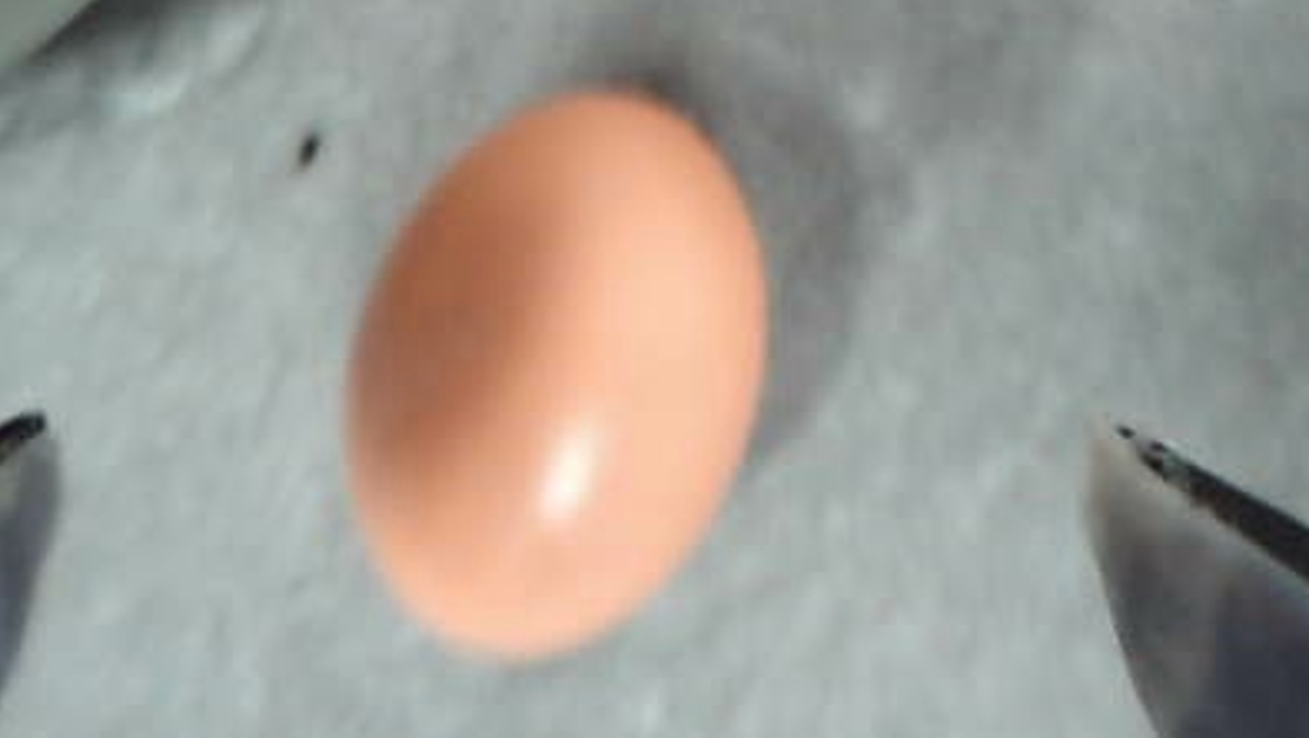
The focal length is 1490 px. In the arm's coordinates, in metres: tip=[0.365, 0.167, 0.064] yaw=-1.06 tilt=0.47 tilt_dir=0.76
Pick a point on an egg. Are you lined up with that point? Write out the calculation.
Egg: pixel (563, 370)
Where the gripper would land: (618, 444)
Gap right in the picture ≈ -0.006 m
Gap up in the picture ≈ 0.008 m
Picture right, in the arm's axes = (cos(yaw), sin(yaw)) = (cos(-1.06), sin(-1.06)) = (0.489, -0.872)
Picture up, in the arm's axes = (-sin(yaw), cos(yaw)) = (0.872, 0.489)
Move = gap right * picture right + gap up * picture up = -0.006 * (0.489, -0.872) + 0.008 * (0.872, 0.489) = (0.004, 0.009) m
Target = tip + move = (0.365, 0.167) + (0.004, 0.009) = (0.369, 0.176) m
Length of the move = sqrt(0.004^2 + 0.009^2) = 0.010 m
Lined up (within 0.02 m)? 0.010 < 0.02, so yes
